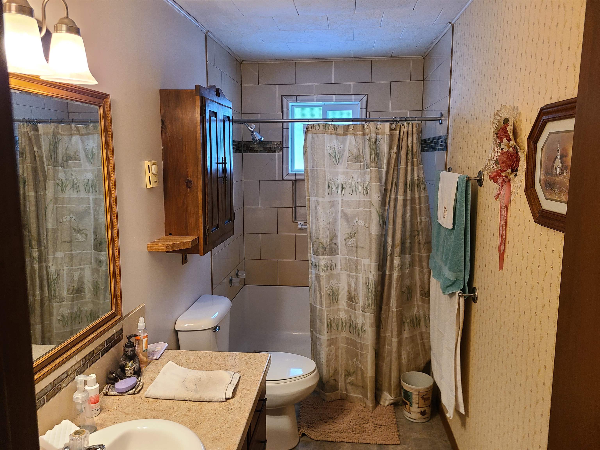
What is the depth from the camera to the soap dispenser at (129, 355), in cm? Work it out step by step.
Opposite edges: (127, 335), (131, 377)
Real span across the view ~ 16.2 cm
Span in the image = sqrt((131 - 127)**2 + (377 - 335)**2) = 42 px
Focal length ~ 450 px
Depth = focal length * real span / span in the image = 450 * 16.2 / 42 = 173.6 cm
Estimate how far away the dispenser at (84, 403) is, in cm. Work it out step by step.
Opposite edges: (79, 374), (90, 433)
Real span across the view ~ 18.6 cm
Span in the image = sqrt((90 - 79)**2 + (433 - 374)**2) = 60 px
Depth = focal length * real span / span in the image = 450 * 18.6 / 60 = 139.5 cm
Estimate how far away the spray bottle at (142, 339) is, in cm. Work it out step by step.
Opposite edges: (141, 316), (142, 368)
Real span across the view ~ 21.0 cm
Span in the image = sqrt((142 - 141)**2 + (368 - 316)**2) = 52 px
Depth = focal length * real span / span in the image = 450 * 21.0 / 52 = 181.7 cm
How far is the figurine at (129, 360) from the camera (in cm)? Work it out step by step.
Opposite edges: (133, 334), (137, 378)
Real span across the view ~ 17.2 cm
Span in the image = sqrt((137 - 133)**2 + (378 - 334)**2) = 44 px
Depth = focal length * real span / span in the image = 450 * 17.2 / 44 = 175.9 cm
